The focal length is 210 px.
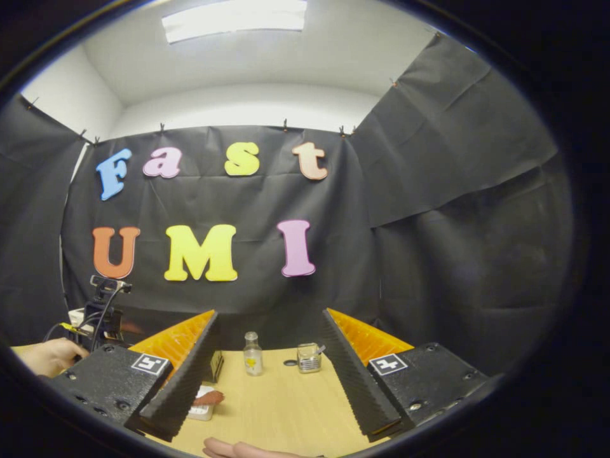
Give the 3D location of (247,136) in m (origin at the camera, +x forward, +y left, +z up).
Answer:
(1.083, 0.324, 0.641)

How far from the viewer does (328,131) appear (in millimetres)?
1230

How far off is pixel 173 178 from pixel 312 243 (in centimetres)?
84.1

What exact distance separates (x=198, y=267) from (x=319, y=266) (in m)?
0.59

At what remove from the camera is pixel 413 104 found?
66.4 centimetres

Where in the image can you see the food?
(208, 399)

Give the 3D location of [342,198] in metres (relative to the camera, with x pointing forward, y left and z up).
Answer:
(1.111, -0.210, 0.192)

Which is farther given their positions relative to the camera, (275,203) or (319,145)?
(319,145)

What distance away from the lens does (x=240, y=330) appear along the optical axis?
2.652 feet

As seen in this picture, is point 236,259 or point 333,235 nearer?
point 236,259

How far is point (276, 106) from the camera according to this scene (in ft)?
5.05

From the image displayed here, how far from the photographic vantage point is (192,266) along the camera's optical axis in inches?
32.79

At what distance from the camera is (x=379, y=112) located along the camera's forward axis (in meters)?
0.91

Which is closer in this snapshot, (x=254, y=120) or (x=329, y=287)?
(x=329, y=287)

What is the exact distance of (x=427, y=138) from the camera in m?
0.65

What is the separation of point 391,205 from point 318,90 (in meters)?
1.86

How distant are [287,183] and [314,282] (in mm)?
589

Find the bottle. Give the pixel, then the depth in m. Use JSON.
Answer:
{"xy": [253, 355], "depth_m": 0.511}

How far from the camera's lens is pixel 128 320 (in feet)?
2.06
